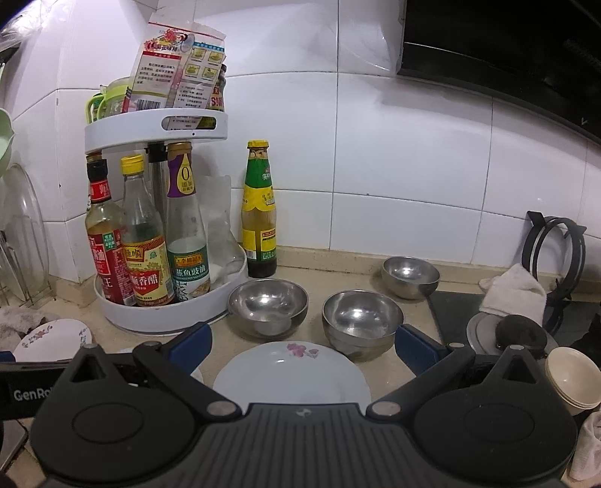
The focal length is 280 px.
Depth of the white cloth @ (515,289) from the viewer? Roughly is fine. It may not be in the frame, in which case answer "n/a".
~46 centimeters
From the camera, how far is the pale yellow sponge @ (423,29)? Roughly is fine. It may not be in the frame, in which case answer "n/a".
n/a
